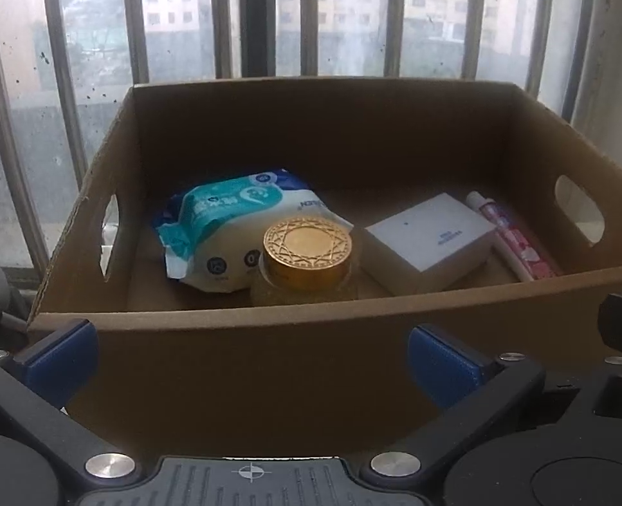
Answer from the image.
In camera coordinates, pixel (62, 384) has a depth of 0.108 m.
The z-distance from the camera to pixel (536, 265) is 0.371 m.
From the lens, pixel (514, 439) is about 0.070 m away.
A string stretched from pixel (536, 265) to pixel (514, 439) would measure 0.339 m.
